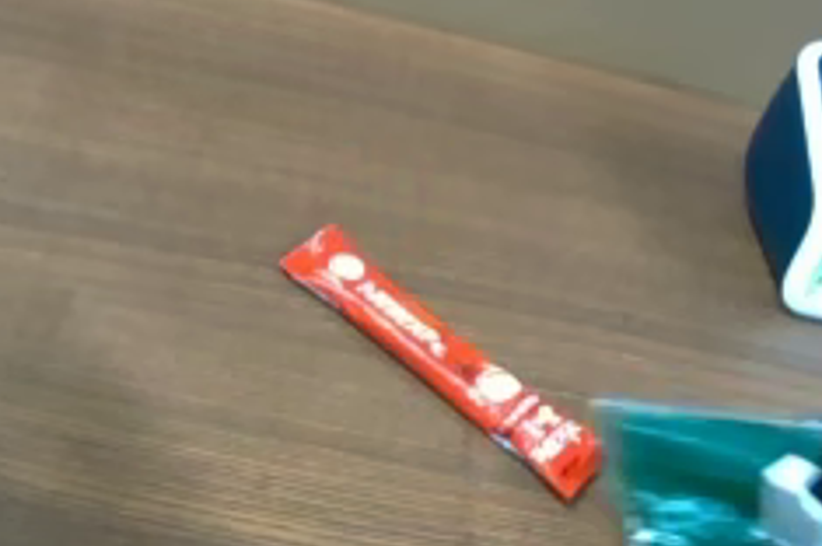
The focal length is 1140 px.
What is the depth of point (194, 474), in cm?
39.9
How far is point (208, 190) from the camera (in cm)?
51.0
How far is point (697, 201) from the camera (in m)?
0.598
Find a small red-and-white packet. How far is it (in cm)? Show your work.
Position in the image: (330, 271)
Endpoints: (306, 246), (592, 477)
Span in pixels = √((592 - 306)² + (477 - 246)²) = 368 px
Actual span ≈ 15.1 cm
Distance from the camera = focal length · actual span / span in pixels = 1140 · 15.1 / 368 = 46.8 cm
